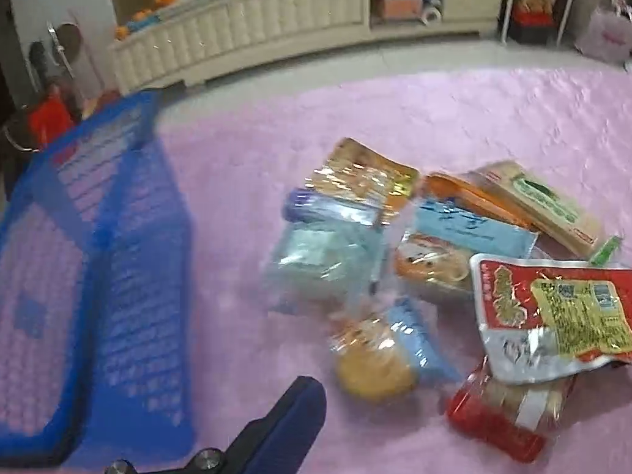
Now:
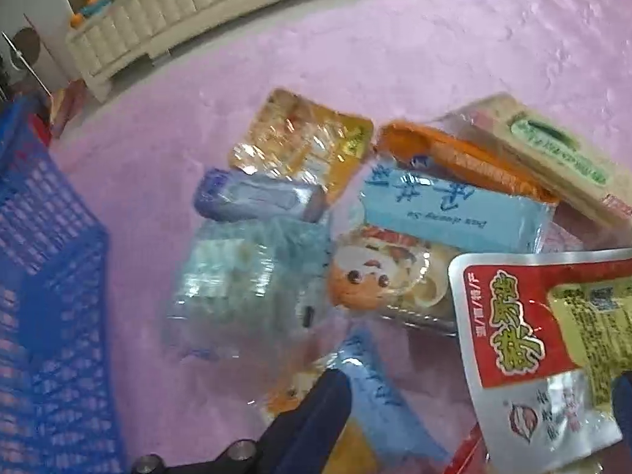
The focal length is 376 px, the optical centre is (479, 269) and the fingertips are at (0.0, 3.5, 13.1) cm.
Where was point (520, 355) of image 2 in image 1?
[511, 315]
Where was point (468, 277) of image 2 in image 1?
[482, 266]
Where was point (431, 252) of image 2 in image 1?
[459, 251]
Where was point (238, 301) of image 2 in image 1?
[331, 268]
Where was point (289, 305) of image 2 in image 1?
[363, 276]
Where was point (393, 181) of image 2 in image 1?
[436, 208]
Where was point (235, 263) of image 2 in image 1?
[328, 245]
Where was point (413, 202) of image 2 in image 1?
[449, 222]
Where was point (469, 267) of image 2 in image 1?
[482, 260]
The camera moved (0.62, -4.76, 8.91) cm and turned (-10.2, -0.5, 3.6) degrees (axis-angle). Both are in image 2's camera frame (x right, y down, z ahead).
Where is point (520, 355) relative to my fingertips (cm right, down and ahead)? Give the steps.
In image 1: (511, 315)
Lens distortion: small
Corrected for the turn = (511, 315) rotated by (10.2, 0.5, -3.6) degrees = (515, 246)
Disparity in y = 246 - 355 = -109 px
Pixels from centre = 246 - 269 = -23 px
Depth = (focal length * move down - pixels from centre * move ahead) / disparity = (376 * (-4.76) - (-23) * 8.91) / (-109) = (-1789.76 - (-204.93)) / (-109) = -1584.83 / (-109) = 14.5 cm
Right of the camera = (x - centre x) * depth / focal length = (520 - 479) * 14.5 / 376 = 1.6 cm
Down from the camera = (y - centre y) * depth / focal length = (355 - 269) * 14.5 / 376 = 3.3 cm
Offset = (right, down, depth) - fingertips = (1.6, 3.3, 14.5) - (0.0, 3.5, 13.1) = (1.6, -0.2, 1.4) cm
Is that point where the fingertips would close? maybe
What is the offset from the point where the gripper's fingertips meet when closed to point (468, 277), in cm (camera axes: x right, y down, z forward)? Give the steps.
In image 1: (482, 266)
Lens distortion: small
Corrected for the turn = (482, 266) rotated by (10.2, 0.5, -3.6) degrees = (483, 198)
Disparity in y = 198 - 277 = -79 px
Pixels from centre = 198 - 269 = -71 px
Depth = (focal length * move down - pixels from centre * move ahead) / disparity = (376 * (-4.76) - (-71) * 8.91) / (-79) = (-1789.76 - (-632.61)) / (-79) = -1157.15 / (-79) = 14.6 cm
Right of the camera = (x - centre x) * depth / focal length = (468 - 479) * 14.6 / 376 = -0.4 cm
Down from the camera = (y - centre y) * depth / focal length = (277 - 269) * 14.6 / 376 = 0.3 cm
Offset = (right, down, depth) - fingertips = (-0.4, 0.3, 14.6) - (0.0, 3.5, 13.1) = (-0.4, -3.2, 1.5) cm
Is that point where the fingertips would close? no
